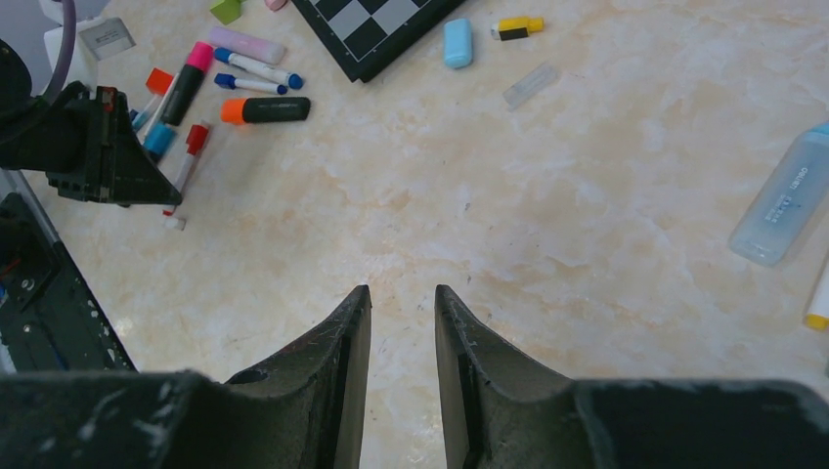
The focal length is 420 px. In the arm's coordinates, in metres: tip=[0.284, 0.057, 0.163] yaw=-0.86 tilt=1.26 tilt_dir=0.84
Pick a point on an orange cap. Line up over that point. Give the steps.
Orange cap: pixel (232, 107)
Where the gripper would land: (491, 345)
Error right in the picture ≈ -0.246 m
Error up in the picture ≈ 0.243 m
Picture right, in the arm's axes = (cos(yaw), sin(yaw)) = (cos(-0.86), sin(-0.86)) = (0.652, -0.758)
Picture up, in the arm's axes = (-sin(yaw), cos(yaw)) = (0.758, 0.652)
Move = error right × picture right + error up × picture up = -0.246 × (0.652, -0.758) + 0.243 × (0.758, 0.652) = (0.024, 0.345) m
Goal = tip + move = (0.284, 0.057) + (0.024, 0.345) = (0.308, 0.402) m
Distance to move = √(0.024² + 0.345²) = 0.346 m
Lined up before moving (within 0.02 m)? 0.346 ≥ 0.02, so no
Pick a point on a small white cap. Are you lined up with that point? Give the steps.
Small white cap: pixel (174, 224)
Where the gripper would land: (491, 345)
Error right in the picture ≈ -0.320 m
Error up in the picture ≈ 0.133 m
Picture right, in the arm's axes = (cos(yaw), sin(yaw)) = (cos(-0.86), sin(-0.86)) = (0.652, -0.758)
Picture up, in the arm's axes = (-sin(yaw), cos(yaw)) = (0.758, 0.652)
Move = error right × picture right + error up × picture up = -0.320 × (0.652, -0.758) + 0.133 × (0.758, 0.652) = (-0.108, 0.329) m
Goal = tip + move = (0.284, 0.057) + (-0.108, 0.329) = (0.176, 0.386) m
Distance to move = √((-0.108)² + 0.329²) = 0.346 m
Lined up (within 0.02 m)? 0.346 ≥ 0.02, so no
